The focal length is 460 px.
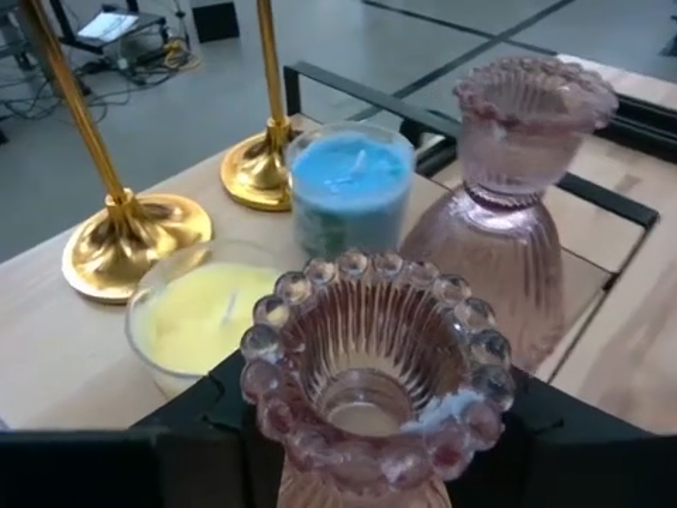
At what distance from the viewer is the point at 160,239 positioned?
200mm

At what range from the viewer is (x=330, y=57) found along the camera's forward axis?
108.18 inches

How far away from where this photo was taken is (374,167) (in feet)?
0.625

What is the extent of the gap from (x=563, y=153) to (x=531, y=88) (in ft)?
0.064

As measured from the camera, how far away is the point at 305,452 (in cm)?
6.3

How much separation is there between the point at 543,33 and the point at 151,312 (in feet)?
10.828

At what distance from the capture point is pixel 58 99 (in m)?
2.443

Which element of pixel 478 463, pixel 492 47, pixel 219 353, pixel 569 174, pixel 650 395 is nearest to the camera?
pixel 478 463

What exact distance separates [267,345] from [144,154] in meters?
2.233

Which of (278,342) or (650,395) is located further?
(650,395)

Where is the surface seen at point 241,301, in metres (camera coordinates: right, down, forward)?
(-0.036, 0.018, 0.170)

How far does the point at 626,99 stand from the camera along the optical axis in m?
0.550

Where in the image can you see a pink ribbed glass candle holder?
(373,359)

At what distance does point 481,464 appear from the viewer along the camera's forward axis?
0.072m

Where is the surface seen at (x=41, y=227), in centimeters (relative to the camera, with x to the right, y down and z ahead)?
(-117.7, -10.4, 173.3)

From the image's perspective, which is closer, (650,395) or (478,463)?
(478,463)

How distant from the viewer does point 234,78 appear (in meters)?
2.580

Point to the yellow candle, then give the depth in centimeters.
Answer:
[203,318], 16.3 centimeters

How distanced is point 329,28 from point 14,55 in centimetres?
190.7
